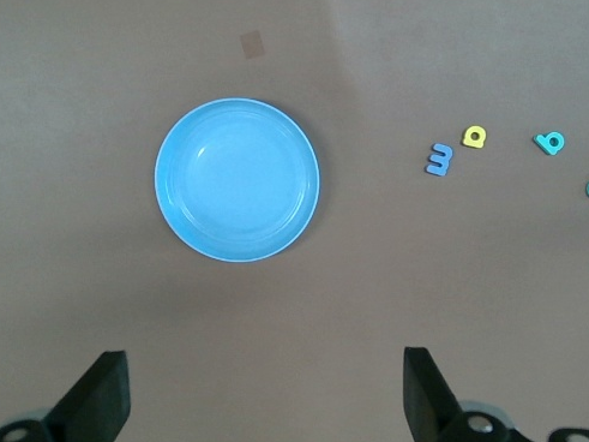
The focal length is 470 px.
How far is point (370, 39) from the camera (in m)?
0.55
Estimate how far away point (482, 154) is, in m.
0.57
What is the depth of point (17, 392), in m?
0.63
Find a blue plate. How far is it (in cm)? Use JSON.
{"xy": [236, 165], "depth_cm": 57.2}
